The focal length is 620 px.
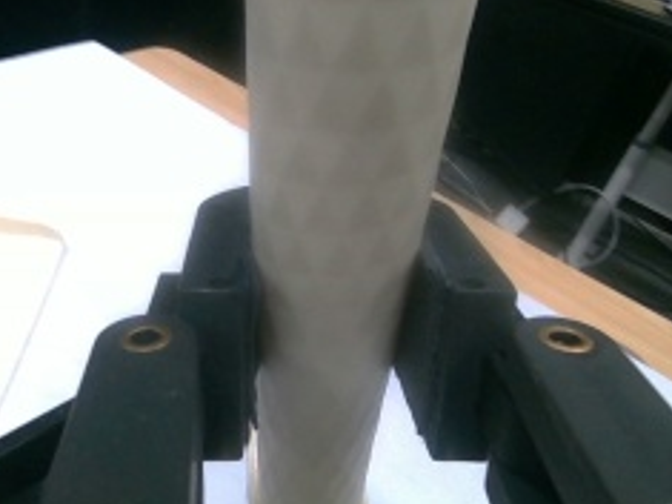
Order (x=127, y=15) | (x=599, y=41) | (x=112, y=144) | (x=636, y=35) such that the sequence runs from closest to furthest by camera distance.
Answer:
(x=112, y=144) → (x=636, y=35) → (x=127, y=15) → (x=599, y=41)

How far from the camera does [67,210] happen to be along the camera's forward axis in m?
0.393

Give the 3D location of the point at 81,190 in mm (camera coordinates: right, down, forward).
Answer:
(-176, -42, 413)

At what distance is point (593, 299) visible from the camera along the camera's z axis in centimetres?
49.3

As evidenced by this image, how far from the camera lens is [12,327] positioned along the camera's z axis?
31.0 centimetres

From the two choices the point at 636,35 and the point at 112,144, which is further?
the point at 636,35

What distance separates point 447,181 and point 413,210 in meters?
1.958

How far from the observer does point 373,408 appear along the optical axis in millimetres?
103

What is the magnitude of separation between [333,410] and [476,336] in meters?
0.029

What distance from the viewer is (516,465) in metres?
0.076

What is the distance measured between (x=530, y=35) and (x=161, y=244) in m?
1.640

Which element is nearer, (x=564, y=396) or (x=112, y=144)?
(x=564, y=396)

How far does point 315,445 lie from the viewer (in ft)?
0.337

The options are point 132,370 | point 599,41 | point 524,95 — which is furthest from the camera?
point 524,95

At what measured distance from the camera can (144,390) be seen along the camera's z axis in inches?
2.43

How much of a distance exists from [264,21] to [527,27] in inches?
74.28

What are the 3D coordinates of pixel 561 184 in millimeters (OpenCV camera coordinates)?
(627, -191, 1809)

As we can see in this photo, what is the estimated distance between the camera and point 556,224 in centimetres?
181.5

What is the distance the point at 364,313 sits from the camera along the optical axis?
0.086 m

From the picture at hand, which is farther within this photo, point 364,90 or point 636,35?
point 636,35

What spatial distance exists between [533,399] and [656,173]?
5.615ft

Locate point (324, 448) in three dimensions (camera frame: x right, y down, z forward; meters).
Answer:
(-0.002, 0.032, 0.104)

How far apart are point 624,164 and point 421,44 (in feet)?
5.457
